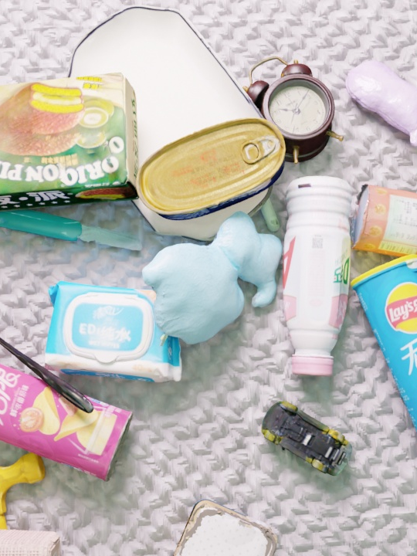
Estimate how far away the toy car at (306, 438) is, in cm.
69.8
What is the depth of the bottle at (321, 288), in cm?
71.5
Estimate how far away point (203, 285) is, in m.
0.661
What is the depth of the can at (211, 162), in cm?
69.4
